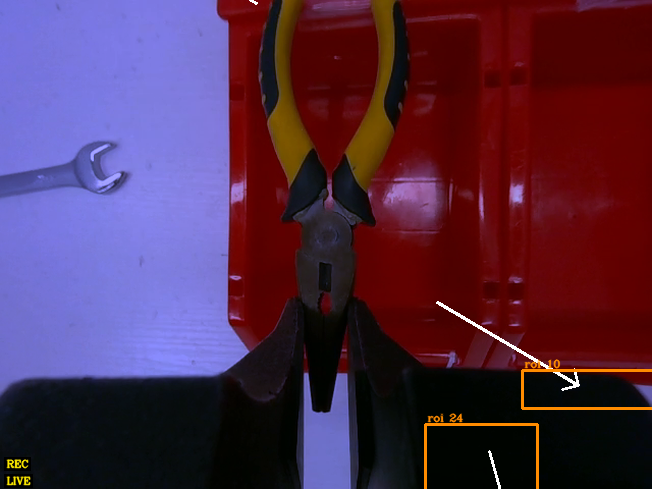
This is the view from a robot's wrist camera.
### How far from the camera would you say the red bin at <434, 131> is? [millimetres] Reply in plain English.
The red bin at <434, 131> sits about 240 mm away.

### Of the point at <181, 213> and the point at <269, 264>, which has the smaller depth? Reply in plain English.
The point at <269, 264>, it seems.

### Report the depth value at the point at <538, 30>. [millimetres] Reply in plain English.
Maybe 173 mm.

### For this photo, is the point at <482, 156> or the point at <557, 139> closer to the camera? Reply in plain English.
It looks like the point at <482, 156> is nearer.

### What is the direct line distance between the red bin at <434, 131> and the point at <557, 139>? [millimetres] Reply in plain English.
Around 71 mm, point to point.

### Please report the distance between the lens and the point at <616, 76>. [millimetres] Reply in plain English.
The point at <616, 76> sits about 219 mm away.

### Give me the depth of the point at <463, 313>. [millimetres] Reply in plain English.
The depth is 192 mm.

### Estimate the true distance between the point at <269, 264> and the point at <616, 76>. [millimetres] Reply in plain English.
About 217 mm apart.

